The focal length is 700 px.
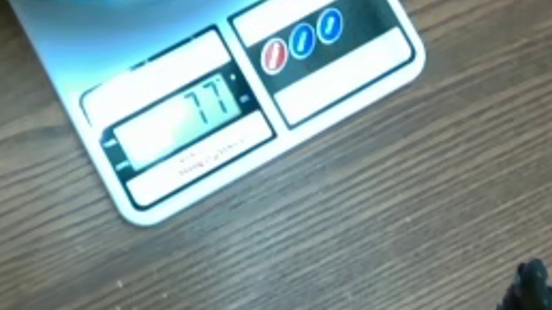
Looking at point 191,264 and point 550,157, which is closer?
point 191,264

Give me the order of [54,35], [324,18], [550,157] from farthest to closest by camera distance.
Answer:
1. [550,157]
2. [324,18]
3. [54,35]

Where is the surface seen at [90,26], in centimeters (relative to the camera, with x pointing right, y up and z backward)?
(-8.0, 5.5, -29.1)

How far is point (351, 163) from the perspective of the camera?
0.323 meters

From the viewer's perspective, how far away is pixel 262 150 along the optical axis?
0.302m

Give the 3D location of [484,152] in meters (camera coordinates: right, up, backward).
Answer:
(0.093, 0.002, -0.333)

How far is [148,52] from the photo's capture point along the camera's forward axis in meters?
0.294

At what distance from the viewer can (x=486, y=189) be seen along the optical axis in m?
0.331

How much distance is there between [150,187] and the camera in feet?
0.957

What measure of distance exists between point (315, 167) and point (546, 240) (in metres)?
0.106

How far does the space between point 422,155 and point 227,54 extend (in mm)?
100

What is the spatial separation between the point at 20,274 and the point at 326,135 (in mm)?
148

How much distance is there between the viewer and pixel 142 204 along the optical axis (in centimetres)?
29.1

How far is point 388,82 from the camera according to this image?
0.315m

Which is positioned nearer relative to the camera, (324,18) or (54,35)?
(54,35)

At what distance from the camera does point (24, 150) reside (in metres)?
0.300

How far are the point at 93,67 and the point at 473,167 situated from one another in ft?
0.578

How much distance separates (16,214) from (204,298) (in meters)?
0.089

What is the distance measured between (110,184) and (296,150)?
0.085 metres

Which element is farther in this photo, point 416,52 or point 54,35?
point 416,52

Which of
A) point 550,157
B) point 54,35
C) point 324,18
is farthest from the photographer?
point 550,157

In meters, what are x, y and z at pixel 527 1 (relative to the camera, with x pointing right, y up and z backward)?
(0.119, 0.075, -0.346)

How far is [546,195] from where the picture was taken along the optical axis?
33.5 cm
